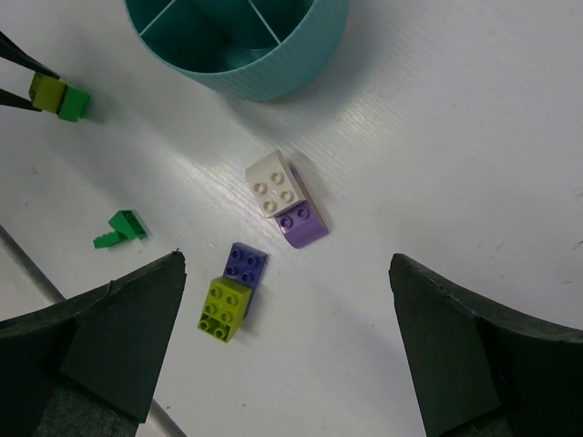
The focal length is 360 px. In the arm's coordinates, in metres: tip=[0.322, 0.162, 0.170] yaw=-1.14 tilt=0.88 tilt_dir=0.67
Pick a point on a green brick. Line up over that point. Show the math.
Green brick: at (76, 99)
Going straight down, the gripper lands at: (348, 233)
Gap right in the image ≈ -0.263 m
Gap up in the image ≈ 0.129 m
Image right, in the arm's axes = (cos(yaw), sin(yaw)) = (cos(-1.14), sin(-1.14)) = (0.418, -0.909)
Image up, in the arm's axes = (-sin(yaw), cos(yaw)) = (0.909, 0.418)
Move = gap right × image right + gap up × image up = -0.263 × (0.418, -0.909) + 0.129 × (0.909, 0.418) = (0.007, 0.293) m
Goal = tip + move = (0.322, 0.162) + (0.007, 0.293) = (0.329, 0.455) m
Distance to move = √(0.007² + 0.293²) = 0.293 m
Lined up to begin with (within 0.02 m)? 0.293 ≥ 0.02, so no
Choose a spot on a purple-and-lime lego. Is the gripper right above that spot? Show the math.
Purple-and-lime lego: at (246, 263)
Going straight down, the gripper lands at: (348, 233)
Gap right in the image ≈ -0.089 m
Gap up in the image ≈ -0.027 m
Image right, in the arm's axes = (cos(yaw), sin(yaw)) = (cos(-1.14), sin(-1.14)) = (0.418, -0.909)
Image up, in the arm's axes = (-sin(yaw), cos(yaw)) = (0.909, 0.418)
Move = gap right × image right + gap up × image up = -0.089 × (0.418, -0.909) + (-0.027) × (0.909, 0.418) = (-0.062, 0.070) m
Goal = tip + move = (0.322, 0.162) + (-0.062, 0.070) = (0.260, 0.232) m
Distance to move = √((-0.062)² + 0.070²) = 0.094 m
Lined up (within 0.02 m)? 0.094 ≥ 0.02, so no
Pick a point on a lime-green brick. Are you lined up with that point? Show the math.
Lime-green brick: at (228, 298)
Going straight down, the gripper lands at: (348, 233)
Gap right in the image ≈ -0.098 m
Gap up in the image ≈ -0.054 m
Image right, in the arm's axes = (cos(yaw), sin(yaw)) = (cos(-1.14), sin(-1.14)) = (0.418, -0.909)
Image up, in the arm's axes = (-sin(yaw), cos(yaw)) = (0.909, 0.418)
Move = gap right × image right + gap up × image up = -0.098 × (0.418, -0.909) + (-0.054) × (0.909, 0.418) = (-0.090, 0.067) m
Goal = tip + move = (0.322, 0.162) + (-0.090, 0.067) = (0.232, 0.229) m
Distance to move = √((-0.090)² + 0.067²) = 0.112 m
Lined up (within 0.02 m)? 0.112 ≥ 0.02, so no
